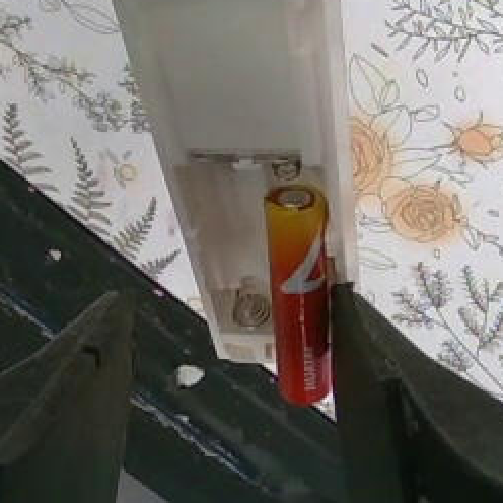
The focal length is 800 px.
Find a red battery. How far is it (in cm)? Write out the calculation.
Location: (295, 207)
Edge pixels: (272, 295), (329, 294)
Apparent span = sqrt((329 - 272)^2 + (295 - 294)^2) = 57 px
Actual span: about 1.0 cm
Distance = focal length * actual span / apparent span = 800 * 1.0 / 57 = 14.0 cm
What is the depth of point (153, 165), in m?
0.339
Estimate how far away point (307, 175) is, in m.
0.127
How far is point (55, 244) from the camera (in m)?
0.377
